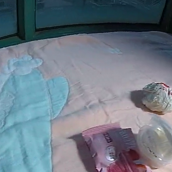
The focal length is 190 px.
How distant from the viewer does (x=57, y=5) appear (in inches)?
23.22

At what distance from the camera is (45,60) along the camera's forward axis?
0.47 m

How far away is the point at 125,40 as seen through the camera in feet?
2.03

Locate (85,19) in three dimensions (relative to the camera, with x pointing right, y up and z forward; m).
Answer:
(-0.004, 0.245, 0.672)

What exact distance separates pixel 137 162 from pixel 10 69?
0.35 metres

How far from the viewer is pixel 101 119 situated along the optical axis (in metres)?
0.32

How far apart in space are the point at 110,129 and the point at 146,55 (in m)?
0.36

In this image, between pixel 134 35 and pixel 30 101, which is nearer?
pixel 30 101

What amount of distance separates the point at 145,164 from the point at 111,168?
4.5 centimetres

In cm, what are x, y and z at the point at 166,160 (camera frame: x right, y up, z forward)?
(10.4, -9.2, 21.6)

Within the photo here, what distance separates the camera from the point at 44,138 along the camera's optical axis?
276 mm

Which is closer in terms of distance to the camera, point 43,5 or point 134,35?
point 43,5

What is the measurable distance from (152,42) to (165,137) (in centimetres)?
49.9

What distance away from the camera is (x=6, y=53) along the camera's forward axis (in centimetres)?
49.7

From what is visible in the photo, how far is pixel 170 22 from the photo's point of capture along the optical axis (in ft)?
2.59

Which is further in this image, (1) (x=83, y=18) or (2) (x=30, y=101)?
(1) (x=83, y=18)

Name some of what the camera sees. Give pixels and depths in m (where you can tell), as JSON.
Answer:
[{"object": "pink snack wrapper", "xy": [122, 171], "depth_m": 0.223}, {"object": "crumpled white paper ball", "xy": [159, 97], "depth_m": 0.326}, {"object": "clear plastic cup", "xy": [159, 148]}]

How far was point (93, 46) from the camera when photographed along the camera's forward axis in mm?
551
